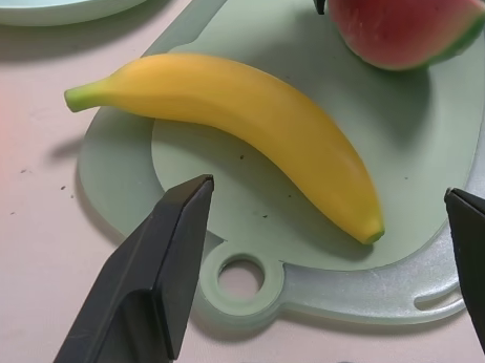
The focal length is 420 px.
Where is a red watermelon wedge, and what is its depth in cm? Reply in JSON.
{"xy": [401, 16], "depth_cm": 21.6}
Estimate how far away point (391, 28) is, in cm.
22.2
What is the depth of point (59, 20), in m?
0.24
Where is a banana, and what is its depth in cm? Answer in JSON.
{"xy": [226, 94], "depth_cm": 19.3}
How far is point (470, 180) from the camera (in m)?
0.21
